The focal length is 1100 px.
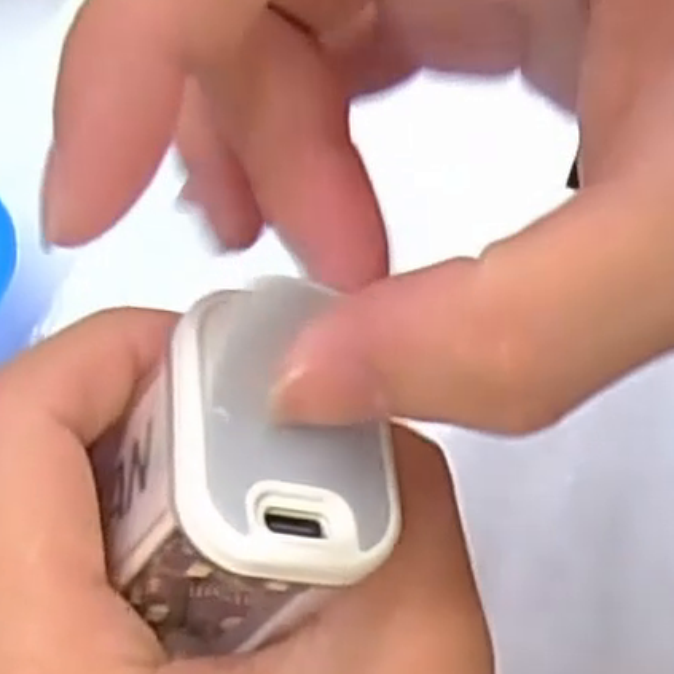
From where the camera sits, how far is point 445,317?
12.3 centimetres

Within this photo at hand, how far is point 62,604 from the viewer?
13.2cm

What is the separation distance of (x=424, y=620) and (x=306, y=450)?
0.029 meters

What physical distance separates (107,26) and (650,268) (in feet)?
0.208

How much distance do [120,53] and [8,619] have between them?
6.8 cm

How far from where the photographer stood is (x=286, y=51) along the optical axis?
0.135 m

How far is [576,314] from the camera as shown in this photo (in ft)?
0.401

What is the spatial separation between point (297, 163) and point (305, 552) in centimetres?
4.8

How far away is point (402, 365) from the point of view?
0.126m

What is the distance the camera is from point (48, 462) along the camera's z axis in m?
0.139

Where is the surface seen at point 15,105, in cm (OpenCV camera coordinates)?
(-11.4, -8.2, 38.0)

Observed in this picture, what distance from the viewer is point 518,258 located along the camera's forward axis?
0.123 metres

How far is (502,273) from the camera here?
0.123 m

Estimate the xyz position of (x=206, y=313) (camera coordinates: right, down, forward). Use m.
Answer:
(-0.017, -0.003, 0.141)

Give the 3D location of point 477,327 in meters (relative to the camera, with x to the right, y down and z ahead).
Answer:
(0.015, -0.001, 0.122)

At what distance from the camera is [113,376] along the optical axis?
151mm
